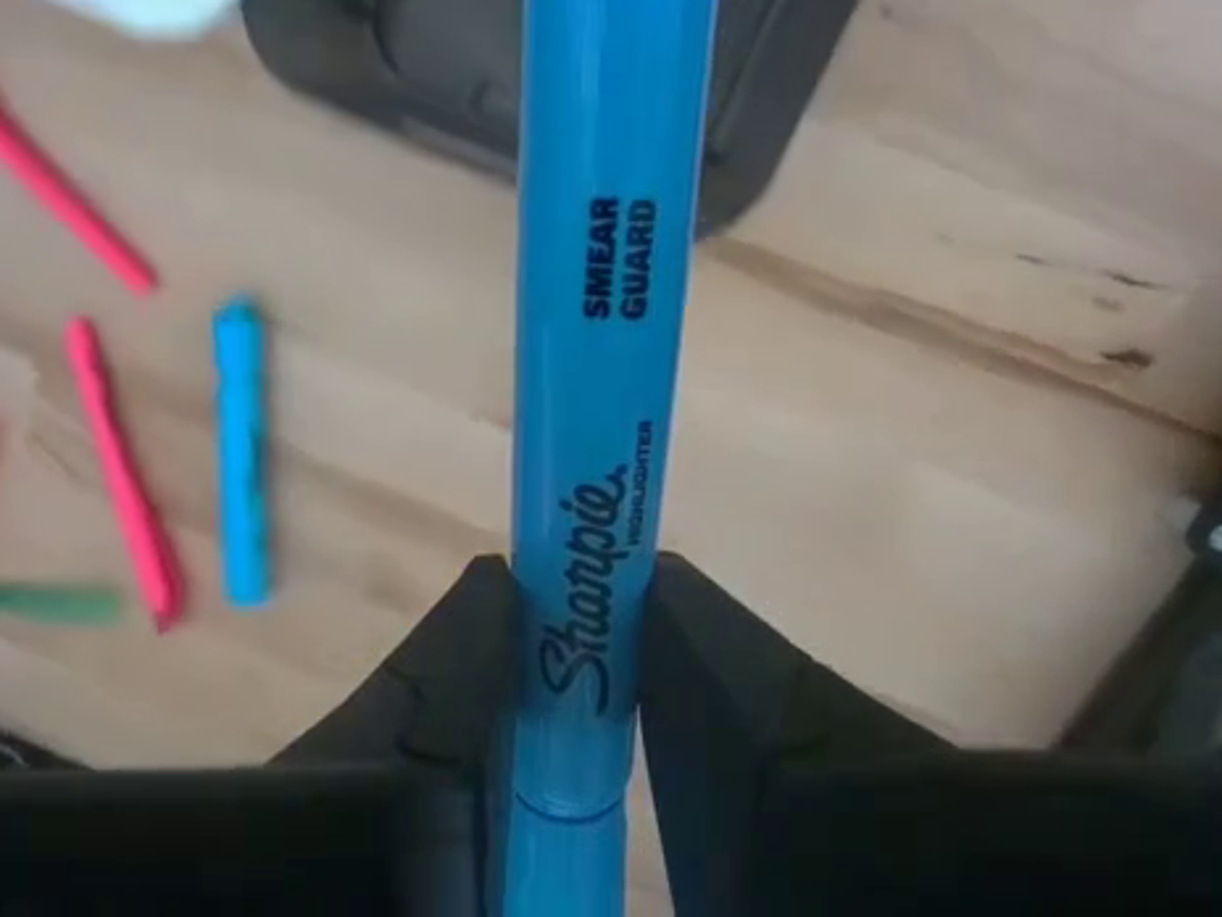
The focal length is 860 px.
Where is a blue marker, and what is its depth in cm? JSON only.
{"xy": [614, 19], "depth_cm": 7.4}
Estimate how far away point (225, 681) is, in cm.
38.3
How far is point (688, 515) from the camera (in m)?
0.326
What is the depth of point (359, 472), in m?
0.339
